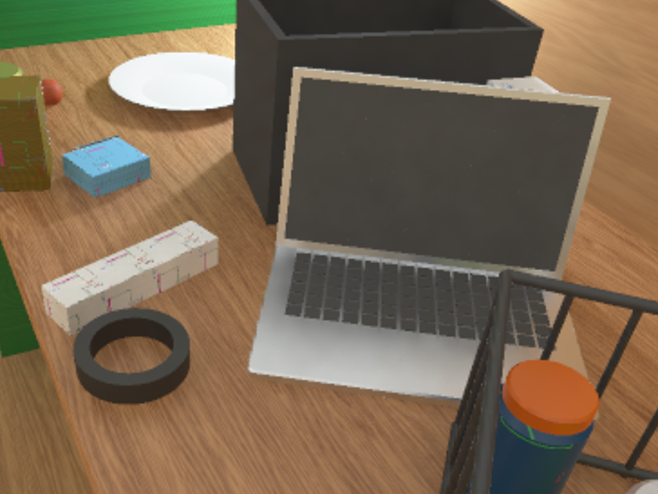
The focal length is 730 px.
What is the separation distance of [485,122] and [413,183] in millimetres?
93

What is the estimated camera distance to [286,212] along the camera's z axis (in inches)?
31.85

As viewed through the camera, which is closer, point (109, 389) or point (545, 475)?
point (545, 475)

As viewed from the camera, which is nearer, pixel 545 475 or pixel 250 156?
pixel 545 475

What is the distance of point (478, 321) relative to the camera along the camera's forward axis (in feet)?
2.44

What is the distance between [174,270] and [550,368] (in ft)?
1.30

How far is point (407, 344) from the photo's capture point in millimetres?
703

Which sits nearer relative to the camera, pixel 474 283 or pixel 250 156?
pixel 474 283

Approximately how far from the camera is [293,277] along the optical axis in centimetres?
77.2

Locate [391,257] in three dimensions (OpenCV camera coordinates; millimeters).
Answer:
(68, 13, 820)

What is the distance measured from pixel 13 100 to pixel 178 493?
51.7 cm

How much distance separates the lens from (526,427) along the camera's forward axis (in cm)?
48.6

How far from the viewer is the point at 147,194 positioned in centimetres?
90.8

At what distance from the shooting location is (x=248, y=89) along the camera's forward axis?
2.952 feet

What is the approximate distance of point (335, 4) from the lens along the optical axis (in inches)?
37.50

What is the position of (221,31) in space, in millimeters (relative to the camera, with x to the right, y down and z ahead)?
(-210, -413, 1432)

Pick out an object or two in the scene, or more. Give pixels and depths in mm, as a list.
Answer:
- jar (535, 444): 484 mm
- box (129, 275): 706 mm
- laptop (420, 230): 809 mm

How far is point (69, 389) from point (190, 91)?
67.0 centimetres
